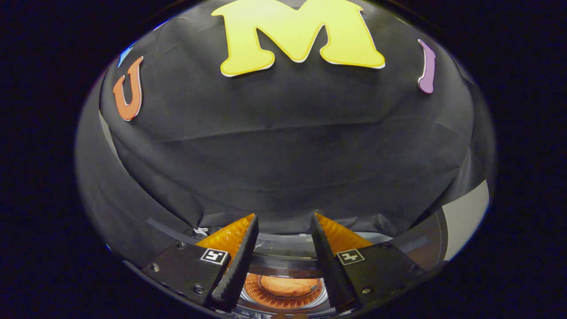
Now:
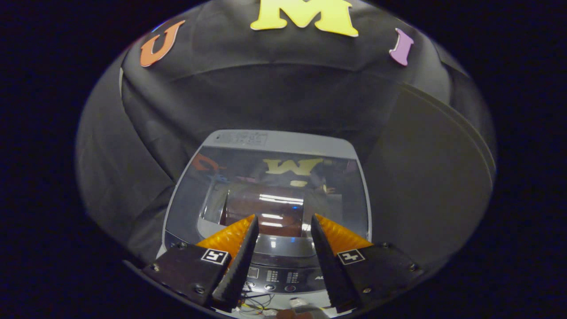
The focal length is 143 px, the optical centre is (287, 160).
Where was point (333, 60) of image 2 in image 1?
[350, 110]
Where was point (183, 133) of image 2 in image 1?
[192, 190]
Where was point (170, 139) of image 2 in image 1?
[181, 193]
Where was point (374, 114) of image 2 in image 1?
[396, 161]
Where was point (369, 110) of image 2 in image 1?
[390, 160]
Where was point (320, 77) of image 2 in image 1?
[334, 136]
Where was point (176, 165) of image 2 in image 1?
[192, 214]
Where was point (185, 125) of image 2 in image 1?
[192, 185]
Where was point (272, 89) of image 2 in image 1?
[276, 157]
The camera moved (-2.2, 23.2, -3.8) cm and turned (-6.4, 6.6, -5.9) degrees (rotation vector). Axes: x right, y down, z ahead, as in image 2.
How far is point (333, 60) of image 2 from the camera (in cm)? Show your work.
Match in image 1: (350, 110)
Lens distortion: too large to triangulate
Depth by eye ≈ 34.8 cm
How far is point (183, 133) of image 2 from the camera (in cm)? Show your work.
Match in image 1: (192, 190)
Lens distortion: too large to triangulate
Depth by eye ≈ 60.7 cm
